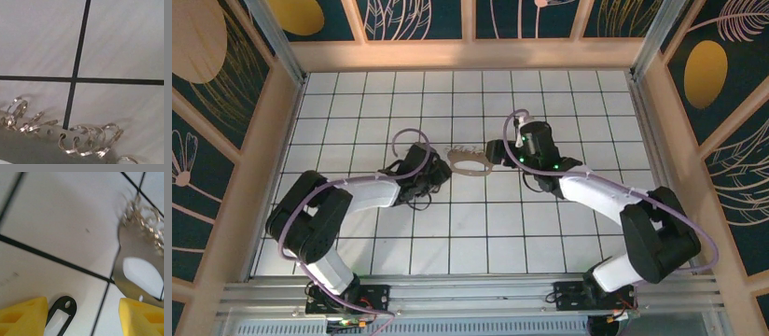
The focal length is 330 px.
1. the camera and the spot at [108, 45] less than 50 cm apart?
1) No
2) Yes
2
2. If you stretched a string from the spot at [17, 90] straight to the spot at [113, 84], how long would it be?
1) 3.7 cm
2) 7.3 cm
2
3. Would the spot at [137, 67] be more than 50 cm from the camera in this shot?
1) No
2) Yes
1
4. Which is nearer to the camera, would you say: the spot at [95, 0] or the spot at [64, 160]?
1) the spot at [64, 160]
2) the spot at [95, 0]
1
